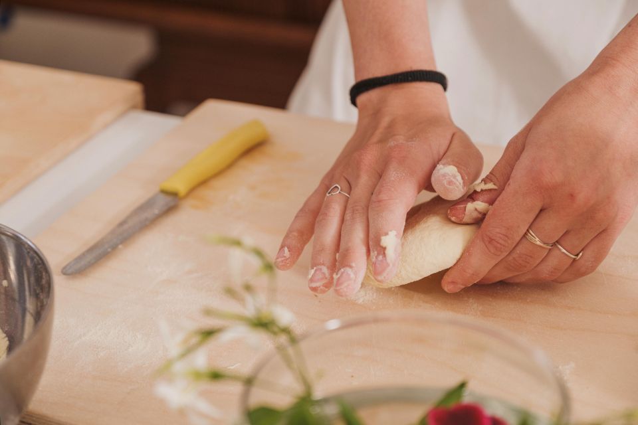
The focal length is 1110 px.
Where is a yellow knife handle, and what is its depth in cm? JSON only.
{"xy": [215, 158], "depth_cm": 73.8}
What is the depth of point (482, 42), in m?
0.864
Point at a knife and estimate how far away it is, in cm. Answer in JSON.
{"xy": [173, 191], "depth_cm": 71.3}
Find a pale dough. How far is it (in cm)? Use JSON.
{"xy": [427, 243], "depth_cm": 62.0}
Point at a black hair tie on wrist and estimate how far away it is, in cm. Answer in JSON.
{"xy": [397, 80], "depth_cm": 72.2}
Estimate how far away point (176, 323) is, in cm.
61.2
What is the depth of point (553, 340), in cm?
59.3
